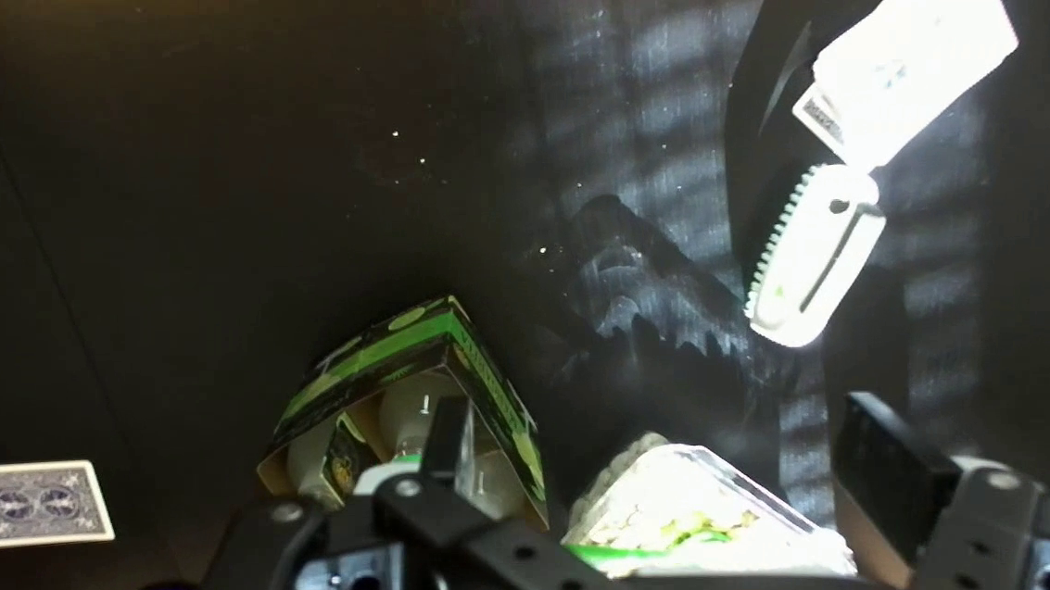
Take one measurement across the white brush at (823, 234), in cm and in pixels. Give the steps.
Real size ≈ 10.9 cm
Edges: (769, 339), (857, 172)
Apparent size = √((857 − 769)² + (339 − 172)²) = 189 px
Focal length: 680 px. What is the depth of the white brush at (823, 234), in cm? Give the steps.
Distance = focal length × real size ÷ apparent size = 680 × 10.9 ÷ 189 = 39.2 cm
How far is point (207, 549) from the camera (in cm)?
49.6
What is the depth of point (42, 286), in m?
0.415
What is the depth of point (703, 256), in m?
0.427
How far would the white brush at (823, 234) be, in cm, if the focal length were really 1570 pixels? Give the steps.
Distance = focal length × real size ÷ apparent size = 1570 × 10.9 ÷ 189 = 90.5 cm
